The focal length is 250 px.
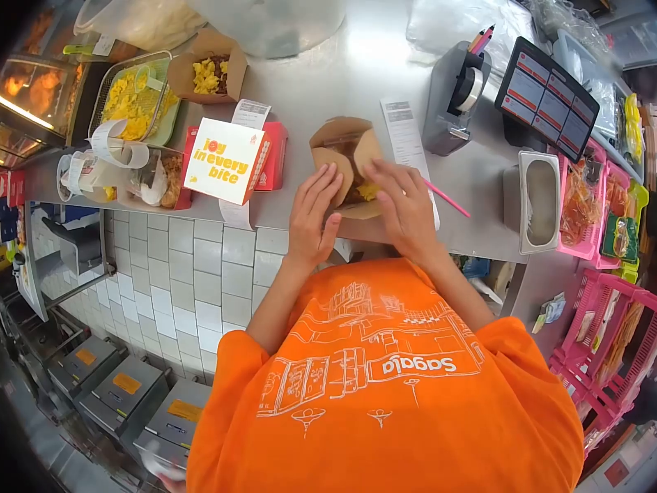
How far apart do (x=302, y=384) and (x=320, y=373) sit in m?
0.021

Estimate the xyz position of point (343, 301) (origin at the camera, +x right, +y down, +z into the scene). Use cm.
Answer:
(2.0, 7.6, 34.4)

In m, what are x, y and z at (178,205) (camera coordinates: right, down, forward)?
(-0.303, -0.081, 0.438)

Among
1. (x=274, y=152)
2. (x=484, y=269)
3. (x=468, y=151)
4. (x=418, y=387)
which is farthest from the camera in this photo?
(x=484, y=269)

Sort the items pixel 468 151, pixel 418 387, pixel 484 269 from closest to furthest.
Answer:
pixel 418 387 → pixel 468 151 → pixel 484 269

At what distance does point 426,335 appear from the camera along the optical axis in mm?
250

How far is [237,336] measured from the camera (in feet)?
1.067

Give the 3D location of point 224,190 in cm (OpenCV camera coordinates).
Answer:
(-14.7, -7.8, 32.7)

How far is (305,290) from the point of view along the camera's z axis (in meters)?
0.422

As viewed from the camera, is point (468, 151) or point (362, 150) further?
point (468, 151)

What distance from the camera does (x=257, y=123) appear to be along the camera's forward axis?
1.138ft

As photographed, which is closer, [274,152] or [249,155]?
[249,155]

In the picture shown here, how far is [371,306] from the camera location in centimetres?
30.5

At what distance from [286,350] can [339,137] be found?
0.975ft

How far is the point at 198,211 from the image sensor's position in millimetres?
443

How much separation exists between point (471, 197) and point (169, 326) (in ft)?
5.845

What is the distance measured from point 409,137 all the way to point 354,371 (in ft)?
1.245

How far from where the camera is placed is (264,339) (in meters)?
0.351

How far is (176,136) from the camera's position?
0.398 meters

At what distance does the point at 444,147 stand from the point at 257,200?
337mm

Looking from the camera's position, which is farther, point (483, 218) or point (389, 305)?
point (483, 218)

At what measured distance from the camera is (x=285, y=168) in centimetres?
42.5

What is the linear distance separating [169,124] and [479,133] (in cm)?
63.0
